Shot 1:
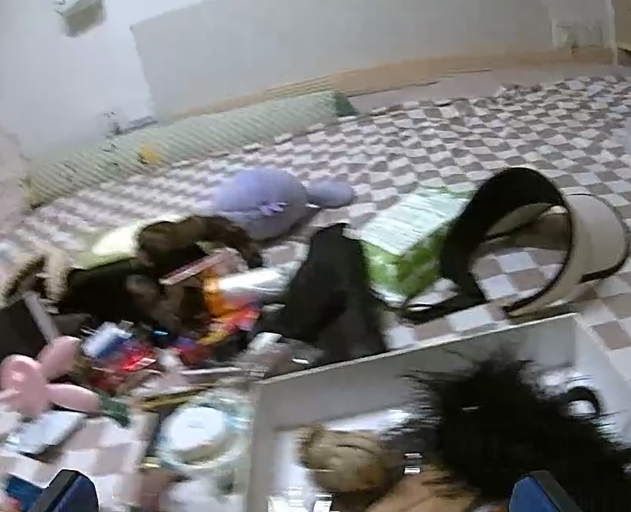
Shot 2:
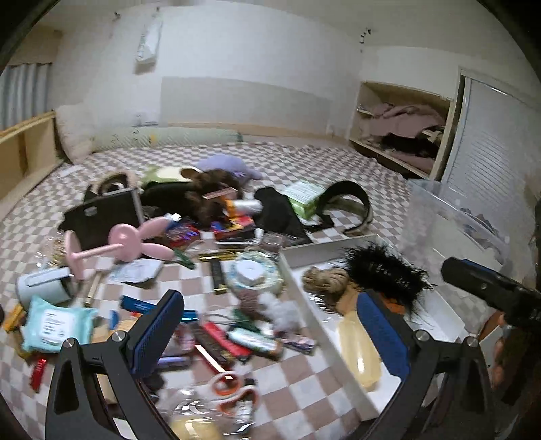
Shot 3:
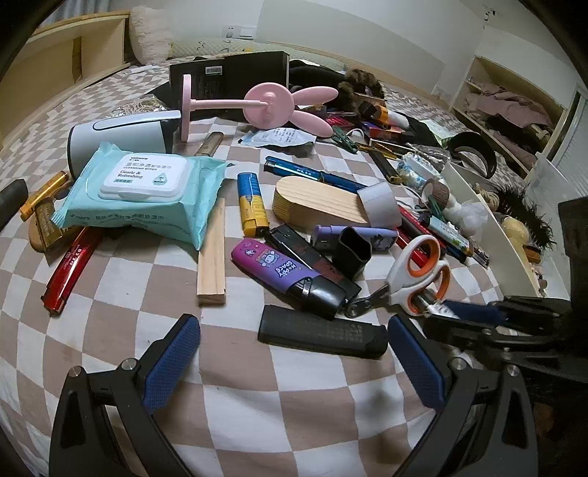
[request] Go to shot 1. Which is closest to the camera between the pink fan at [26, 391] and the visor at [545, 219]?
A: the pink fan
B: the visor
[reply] A
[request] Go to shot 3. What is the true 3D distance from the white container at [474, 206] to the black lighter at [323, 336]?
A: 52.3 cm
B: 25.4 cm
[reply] B
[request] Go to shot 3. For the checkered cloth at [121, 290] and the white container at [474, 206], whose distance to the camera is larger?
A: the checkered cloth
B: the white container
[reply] B
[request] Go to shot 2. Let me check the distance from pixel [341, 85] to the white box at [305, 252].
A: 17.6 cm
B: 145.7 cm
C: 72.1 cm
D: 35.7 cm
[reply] B
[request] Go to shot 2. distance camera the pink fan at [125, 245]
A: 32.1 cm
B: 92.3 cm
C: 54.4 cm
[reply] A
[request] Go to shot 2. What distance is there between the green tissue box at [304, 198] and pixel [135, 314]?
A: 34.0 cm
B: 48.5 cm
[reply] B
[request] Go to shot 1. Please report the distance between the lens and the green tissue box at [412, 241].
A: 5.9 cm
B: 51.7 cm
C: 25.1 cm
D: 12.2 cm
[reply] B
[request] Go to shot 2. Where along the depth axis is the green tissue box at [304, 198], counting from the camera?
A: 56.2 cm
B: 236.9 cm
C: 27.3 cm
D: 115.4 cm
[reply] A
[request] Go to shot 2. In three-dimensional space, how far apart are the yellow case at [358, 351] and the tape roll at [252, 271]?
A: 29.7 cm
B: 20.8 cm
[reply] B
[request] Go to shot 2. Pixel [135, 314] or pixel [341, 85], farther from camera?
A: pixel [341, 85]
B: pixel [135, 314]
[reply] A
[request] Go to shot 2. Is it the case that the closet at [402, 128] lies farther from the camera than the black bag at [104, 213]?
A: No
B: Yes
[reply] B
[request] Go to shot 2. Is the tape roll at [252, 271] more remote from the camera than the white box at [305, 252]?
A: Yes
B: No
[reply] B
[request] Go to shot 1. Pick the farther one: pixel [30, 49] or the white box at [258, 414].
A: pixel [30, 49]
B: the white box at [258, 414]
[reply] A
